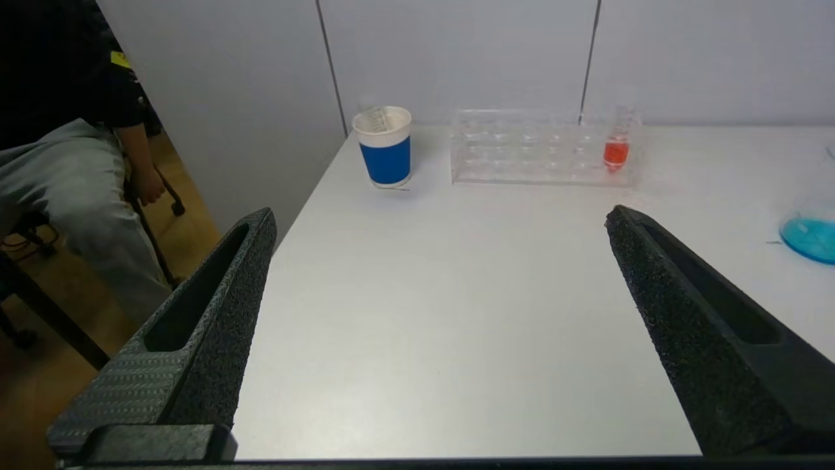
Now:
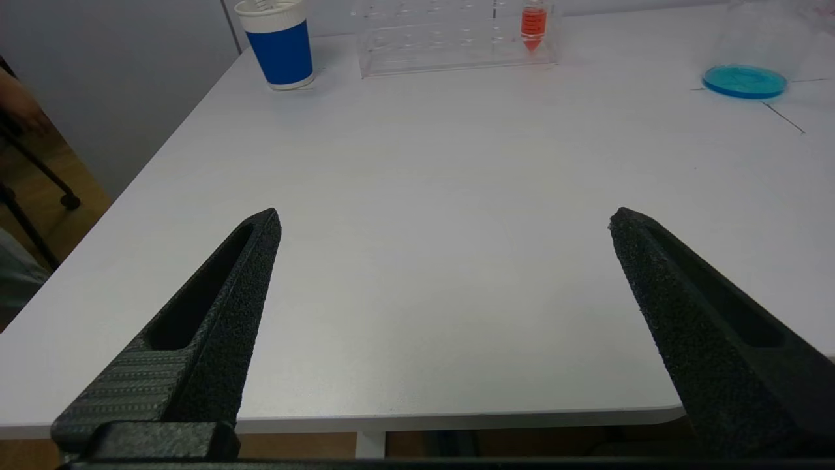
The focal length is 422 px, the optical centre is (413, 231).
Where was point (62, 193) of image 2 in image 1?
[173, 200]
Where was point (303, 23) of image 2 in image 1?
[406, 139]
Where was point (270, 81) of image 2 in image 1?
[373, 179]
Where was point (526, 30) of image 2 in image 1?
[608, 158]
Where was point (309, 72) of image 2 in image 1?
[407, 174]
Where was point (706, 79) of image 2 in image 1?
[783, 233]
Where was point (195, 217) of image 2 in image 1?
[311, 322]
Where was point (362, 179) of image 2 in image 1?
[447, 305]
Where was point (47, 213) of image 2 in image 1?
[160, 217]
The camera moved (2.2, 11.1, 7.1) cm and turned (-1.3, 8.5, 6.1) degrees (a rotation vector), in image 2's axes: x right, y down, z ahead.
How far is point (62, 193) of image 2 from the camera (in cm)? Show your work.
Match in image 1: (173, 200)
Lens distortion: small
Without the rotation = (173, 200) rotated by (1.3, -8.5, -6.1) degrees = (79, 219)
Disparity in y = 219 - 193 = 26 px
Pixels from centre = 219 - 231 = -12 px
Depth = (focal length * move down - pixels from centre * move ahead) / disparity = (422 * 11.1 - (-12) * 7.1) / 26 = (4684.2 - (-85.2)) / 26 = 4769.4 / 26 = 183.4 cm
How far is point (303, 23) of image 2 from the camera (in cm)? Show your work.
Match in image 1: (406, 139)
Lens distortion: small
Without the rotation = (406, 139) rotated by (1.3, -8.5, -6.1) degrees = (332, 132)
Disparity in y = 132 - 23 = 109 px
Pixels from centre = 132 - 231 = -99 px
Depth = (focal length * move down - pixels from centre * move ahead) / disparity = (422 * 11.1 - (-99) * 7.1) / 109 = (4684.2 - (-702.9)) / 109 = 5387.1 / 109 = 49.4 cm
